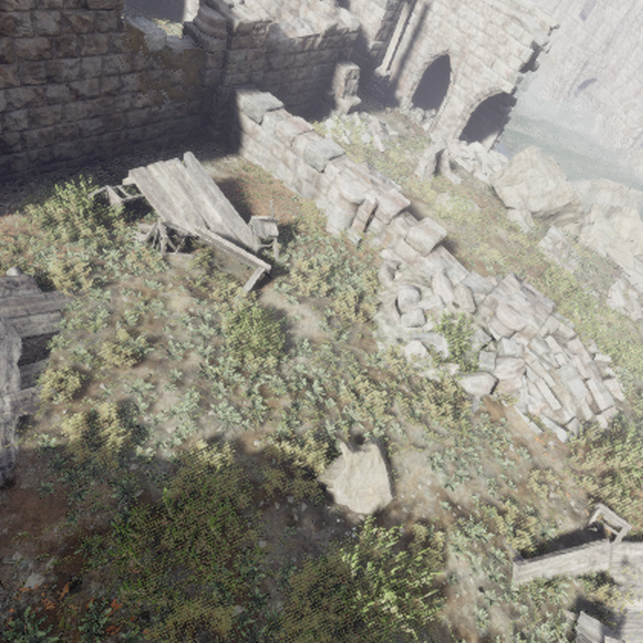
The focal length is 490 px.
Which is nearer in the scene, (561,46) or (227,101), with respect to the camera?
(227,101)

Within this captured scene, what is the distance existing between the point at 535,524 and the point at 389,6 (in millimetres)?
18895

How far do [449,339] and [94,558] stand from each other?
6883mm

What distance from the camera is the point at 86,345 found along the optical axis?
8.53 m

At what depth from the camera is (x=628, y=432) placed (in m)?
9.78

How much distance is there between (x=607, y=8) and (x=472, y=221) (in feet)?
131

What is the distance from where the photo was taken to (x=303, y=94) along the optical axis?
15.9m

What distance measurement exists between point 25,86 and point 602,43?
46647mm

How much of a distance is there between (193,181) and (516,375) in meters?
8.14

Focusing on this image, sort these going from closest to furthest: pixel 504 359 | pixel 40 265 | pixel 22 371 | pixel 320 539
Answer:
pixel 320 539 < pixel 22 371 < pixel 40 265 < pixel 504 359

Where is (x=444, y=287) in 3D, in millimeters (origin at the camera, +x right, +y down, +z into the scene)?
(2823, -808, 10893)

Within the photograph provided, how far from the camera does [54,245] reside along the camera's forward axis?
9806 mm

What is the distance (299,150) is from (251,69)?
9.27 ft

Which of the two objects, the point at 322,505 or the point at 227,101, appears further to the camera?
the point at 227,101

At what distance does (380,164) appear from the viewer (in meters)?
15.6

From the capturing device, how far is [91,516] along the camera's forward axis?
22.6ft

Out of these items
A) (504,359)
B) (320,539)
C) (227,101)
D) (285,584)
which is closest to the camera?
(285,584)

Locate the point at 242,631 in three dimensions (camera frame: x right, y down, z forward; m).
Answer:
(-0.91, 3.67, 6.39)

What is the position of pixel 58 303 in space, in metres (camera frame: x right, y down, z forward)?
(-4.46, -0.35, 8.83)

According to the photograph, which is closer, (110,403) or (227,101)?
(110,403)

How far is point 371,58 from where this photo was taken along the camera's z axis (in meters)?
20.0

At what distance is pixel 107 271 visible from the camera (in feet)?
31.6

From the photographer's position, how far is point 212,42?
11529 millimetres
